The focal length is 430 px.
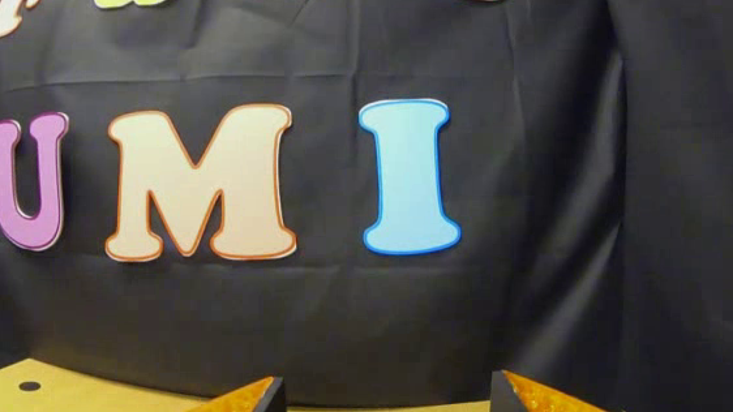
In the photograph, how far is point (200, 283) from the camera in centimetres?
71.1

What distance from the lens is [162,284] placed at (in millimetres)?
703

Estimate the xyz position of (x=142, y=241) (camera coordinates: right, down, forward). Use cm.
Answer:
(-41.3, 7.7, 69.1)

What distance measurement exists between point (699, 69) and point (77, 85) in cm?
124.4

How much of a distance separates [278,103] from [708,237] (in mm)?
847

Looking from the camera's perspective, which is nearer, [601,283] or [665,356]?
[665,356]

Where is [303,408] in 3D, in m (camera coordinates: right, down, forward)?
(-0.127, 0.446, 0.718)

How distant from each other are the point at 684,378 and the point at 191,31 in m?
1.271

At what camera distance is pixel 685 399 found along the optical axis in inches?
22.02

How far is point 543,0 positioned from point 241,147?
29.32 inches

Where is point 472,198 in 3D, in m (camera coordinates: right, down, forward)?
(0.194, -0.014, 0.746)

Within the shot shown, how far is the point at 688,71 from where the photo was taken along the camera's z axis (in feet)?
1.924

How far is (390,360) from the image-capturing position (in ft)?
2.401

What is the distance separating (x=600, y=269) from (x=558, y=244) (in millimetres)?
135

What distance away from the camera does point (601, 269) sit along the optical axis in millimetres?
785

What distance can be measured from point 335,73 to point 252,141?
0.216 meters

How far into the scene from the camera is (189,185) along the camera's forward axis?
2.338 feet

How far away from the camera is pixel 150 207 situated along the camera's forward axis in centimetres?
70.5

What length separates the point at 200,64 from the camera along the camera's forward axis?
73.2 cm
